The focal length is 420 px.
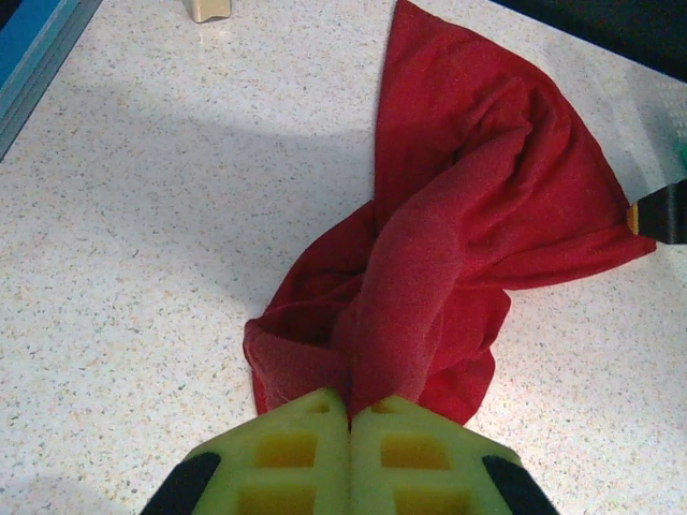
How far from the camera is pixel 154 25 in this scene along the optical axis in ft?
1.393

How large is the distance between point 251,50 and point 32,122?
0.218 meters

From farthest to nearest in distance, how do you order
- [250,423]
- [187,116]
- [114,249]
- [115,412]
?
[187,116] → [114,249] → [115,412] → [250,423]

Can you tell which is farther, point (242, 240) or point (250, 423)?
point (242, 240)

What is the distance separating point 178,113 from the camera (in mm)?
401

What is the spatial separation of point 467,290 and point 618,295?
19.5 centimetres

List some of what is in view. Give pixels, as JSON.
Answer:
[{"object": "t-shirt", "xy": [451, 247]}]

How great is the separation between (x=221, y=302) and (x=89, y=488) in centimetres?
16.1

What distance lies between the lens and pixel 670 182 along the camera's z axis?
530 millimetres

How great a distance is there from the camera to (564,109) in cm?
49.5

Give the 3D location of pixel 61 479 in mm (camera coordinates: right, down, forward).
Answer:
(-200, 158, 293)

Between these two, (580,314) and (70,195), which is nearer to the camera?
(70,195)

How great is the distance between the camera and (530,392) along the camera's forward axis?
397 mm

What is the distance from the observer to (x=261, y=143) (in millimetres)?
411

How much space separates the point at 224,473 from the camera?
2.32 inches

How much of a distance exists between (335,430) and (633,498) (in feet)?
1.520

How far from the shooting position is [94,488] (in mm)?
296

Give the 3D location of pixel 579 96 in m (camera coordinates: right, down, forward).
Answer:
(0.308, -0.210, 0.540)
